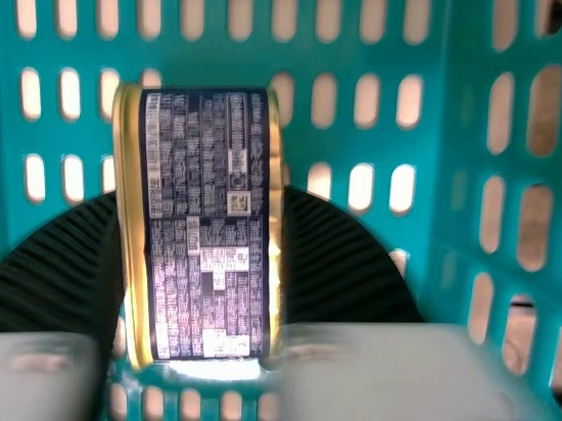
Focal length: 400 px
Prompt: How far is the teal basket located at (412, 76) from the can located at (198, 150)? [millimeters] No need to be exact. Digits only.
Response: 101

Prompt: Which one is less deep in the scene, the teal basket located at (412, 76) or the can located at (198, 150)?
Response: can

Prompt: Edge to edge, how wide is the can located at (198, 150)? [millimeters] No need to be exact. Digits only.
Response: 49

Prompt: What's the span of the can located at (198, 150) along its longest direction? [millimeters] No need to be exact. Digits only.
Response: 86

